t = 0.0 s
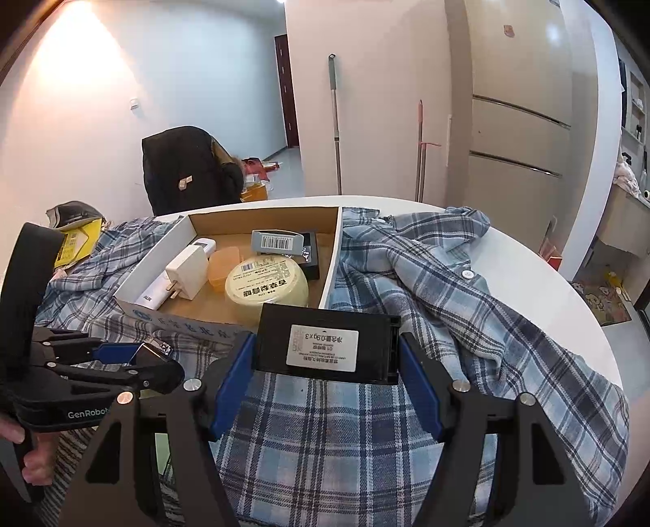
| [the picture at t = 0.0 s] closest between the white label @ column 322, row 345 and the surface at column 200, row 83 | The white label @ column 322, row 345 |
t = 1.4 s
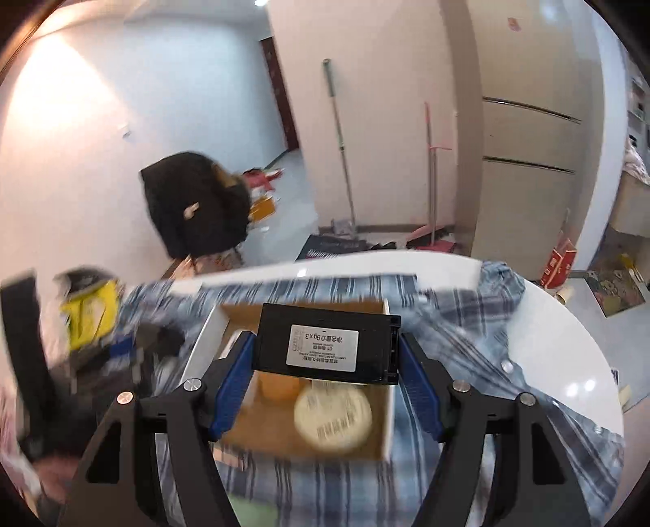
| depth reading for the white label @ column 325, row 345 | 10.9 centimetres |
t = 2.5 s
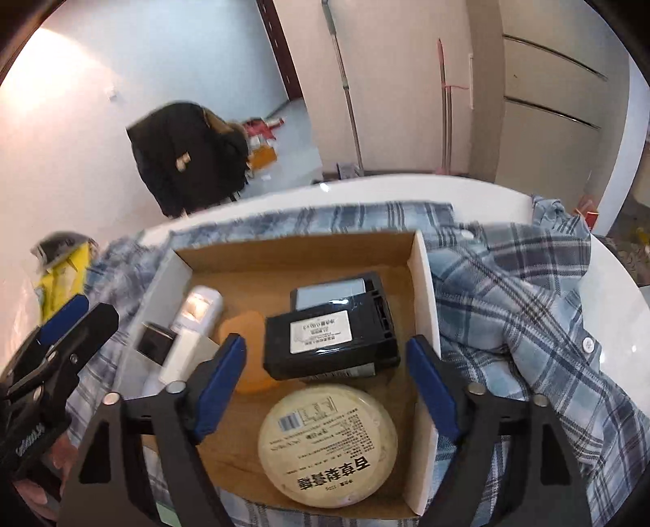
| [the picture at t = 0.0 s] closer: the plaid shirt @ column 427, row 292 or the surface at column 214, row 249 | The plaid shirt @ column 427, row 292 |
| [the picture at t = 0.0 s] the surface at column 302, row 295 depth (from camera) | 20.0 centimetres |
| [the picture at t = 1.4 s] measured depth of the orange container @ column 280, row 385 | 25.3 centimetres |
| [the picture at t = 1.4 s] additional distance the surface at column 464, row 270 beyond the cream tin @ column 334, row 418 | 16.3 centimetres |
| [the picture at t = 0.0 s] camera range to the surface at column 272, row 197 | 234.5 centimetres |
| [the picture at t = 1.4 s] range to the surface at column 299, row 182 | 277.2 centimetres |
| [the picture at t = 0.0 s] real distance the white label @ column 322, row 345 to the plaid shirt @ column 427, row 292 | 13.9 centimetres |
